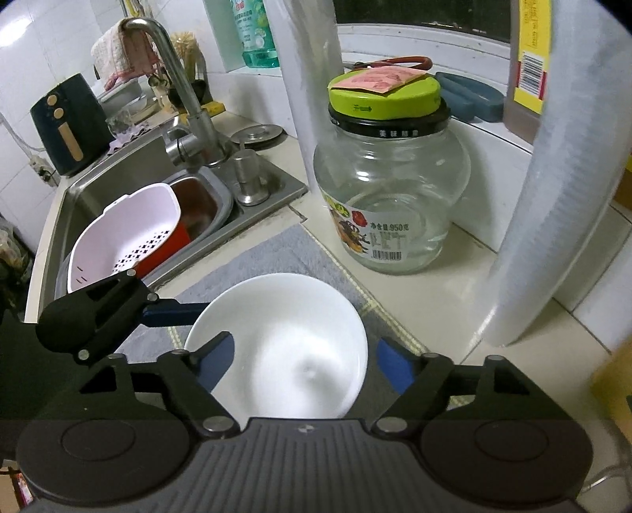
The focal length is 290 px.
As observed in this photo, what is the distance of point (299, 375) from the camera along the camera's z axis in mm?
173

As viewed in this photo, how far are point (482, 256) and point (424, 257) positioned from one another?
6.6 cm

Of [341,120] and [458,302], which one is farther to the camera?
[458,302]

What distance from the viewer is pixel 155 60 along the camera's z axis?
333mm

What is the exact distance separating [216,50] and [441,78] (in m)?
0.466

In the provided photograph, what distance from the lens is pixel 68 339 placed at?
0.413 ft

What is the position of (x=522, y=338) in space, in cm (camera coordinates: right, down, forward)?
(16.7, 5.3, 17.6)

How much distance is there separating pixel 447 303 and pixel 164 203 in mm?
406

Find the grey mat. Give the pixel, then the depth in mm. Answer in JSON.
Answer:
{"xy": [277, 253], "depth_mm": 275}

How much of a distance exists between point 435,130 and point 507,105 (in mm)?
87

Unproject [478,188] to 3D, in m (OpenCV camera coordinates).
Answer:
(0.144, -0.068, 0.209)

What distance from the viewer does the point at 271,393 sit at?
169 mm

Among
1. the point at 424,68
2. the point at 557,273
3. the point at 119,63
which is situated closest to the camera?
the point at 557,273

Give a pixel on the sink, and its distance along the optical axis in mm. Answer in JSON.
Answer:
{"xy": [99, 190], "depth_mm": 647}

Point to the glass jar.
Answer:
(389, 186)

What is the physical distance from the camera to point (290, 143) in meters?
0.420

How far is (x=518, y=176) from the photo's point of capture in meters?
0.168

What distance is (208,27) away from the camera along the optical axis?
0.406 metres

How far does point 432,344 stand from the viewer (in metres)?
0.193

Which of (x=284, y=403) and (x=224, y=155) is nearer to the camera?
(x=284, y=403)
